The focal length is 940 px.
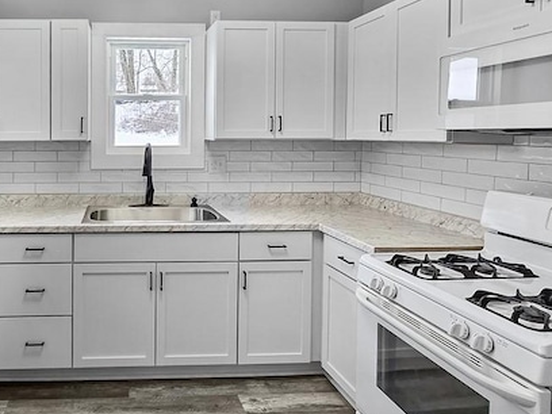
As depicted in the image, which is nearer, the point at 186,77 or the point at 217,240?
the point at 217,240

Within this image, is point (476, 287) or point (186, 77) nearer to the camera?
point (476, 287)

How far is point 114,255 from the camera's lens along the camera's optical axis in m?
4.85

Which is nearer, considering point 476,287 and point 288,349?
point 476,287

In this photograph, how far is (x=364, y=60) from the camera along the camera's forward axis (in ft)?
16.4

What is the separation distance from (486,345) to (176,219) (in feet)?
11.8

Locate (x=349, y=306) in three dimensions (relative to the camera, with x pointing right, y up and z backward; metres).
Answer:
(0.34, -0.46, -4.36)

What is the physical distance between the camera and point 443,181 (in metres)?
4.64

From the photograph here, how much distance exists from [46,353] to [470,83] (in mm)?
2715

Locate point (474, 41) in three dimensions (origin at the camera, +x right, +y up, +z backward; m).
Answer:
(0.68, 0.57, -3.25)

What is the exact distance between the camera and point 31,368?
487cm

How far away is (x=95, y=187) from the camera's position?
228 inches

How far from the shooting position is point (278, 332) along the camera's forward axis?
16.4 feet

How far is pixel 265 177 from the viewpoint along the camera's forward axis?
19.5 ft

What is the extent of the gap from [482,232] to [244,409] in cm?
140

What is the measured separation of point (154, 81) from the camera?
583 centimetres

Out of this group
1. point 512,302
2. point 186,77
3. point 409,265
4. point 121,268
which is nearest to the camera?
point 512,302

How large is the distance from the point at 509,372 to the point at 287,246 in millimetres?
2773

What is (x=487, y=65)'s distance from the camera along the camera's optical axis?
10.3ft

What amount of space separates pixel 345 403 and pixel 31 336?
1.65 meters

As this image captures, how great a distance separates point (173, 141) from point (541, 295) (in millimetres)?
3587

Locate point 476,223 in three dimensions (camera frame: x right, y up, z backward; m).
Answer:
(0.90, -0.08, -4.20)

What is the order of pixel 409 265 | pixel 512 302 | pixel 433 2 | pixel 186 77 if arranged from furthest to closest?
pixel 186 77 > pixel 433 2 > pixel 409 265 > pixel 512 302
